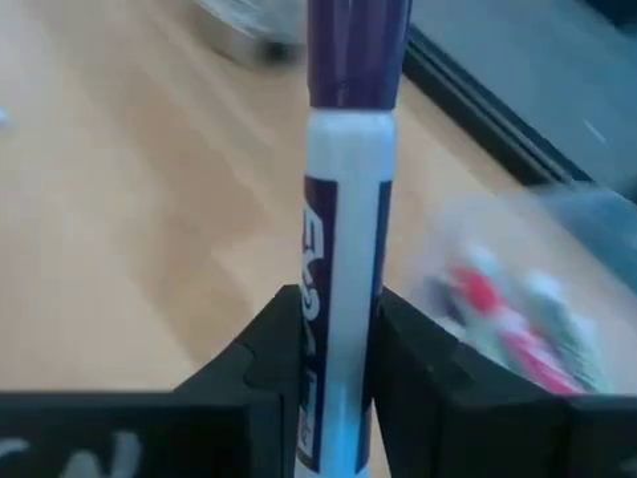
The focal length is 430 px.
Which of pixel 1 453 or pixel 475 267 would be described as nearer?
pixel 1 453

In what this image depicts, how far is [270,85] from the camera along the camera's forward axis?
1.151 feet

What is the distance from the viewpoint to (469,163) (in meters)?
0.362

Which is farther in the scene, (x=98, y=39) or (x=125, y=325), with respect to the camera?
(x=98, y=39)

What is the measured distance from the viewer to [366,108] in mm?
74

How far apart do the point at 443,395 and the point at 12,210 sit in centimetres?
28.3

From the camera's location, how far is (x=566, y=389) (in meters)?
0.227

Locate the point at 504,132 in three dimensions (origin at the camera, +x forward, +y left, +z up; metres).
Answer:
(0.367, -0.154, 0.089)

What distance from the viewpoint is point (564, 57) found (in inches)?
77.36

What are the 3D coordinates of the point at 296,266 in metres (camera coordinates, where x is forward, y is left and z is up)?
(0.283, 0.015, -0.018)

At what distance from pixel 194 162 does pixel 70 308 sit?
0.408 feet

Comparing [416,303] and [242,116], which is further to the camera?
[242,116]

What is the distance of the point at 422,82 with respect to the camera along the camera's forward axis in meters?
0.387

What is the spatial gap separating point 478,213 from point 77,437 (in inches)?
13.32

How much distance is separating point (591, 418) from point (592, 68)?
94.61 inches

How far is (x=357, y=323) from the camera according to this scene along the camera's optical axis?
83 mm

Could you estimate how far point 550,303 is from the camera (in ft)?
0.875

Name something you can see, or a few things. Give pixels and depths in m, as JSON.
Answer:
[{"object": "purple cap", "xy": [357, 53], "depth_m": 0.070}]
